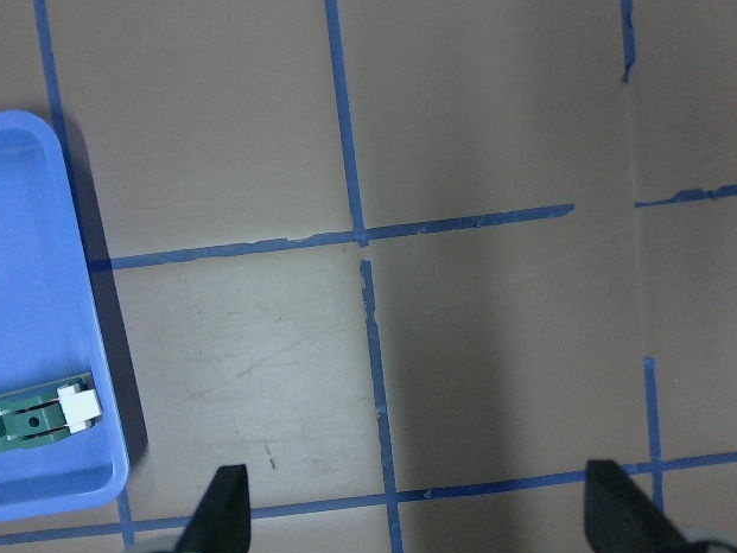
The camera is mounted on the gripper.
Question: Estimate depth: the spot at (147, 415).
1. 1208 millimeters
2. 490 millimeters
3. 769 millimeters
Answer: 2

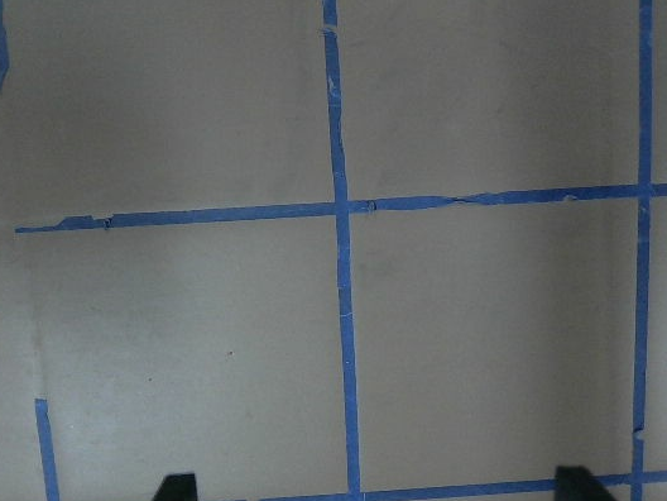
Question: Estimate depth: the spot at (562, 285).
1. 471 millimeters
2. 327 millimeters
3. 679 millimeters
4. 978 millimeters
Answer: 1

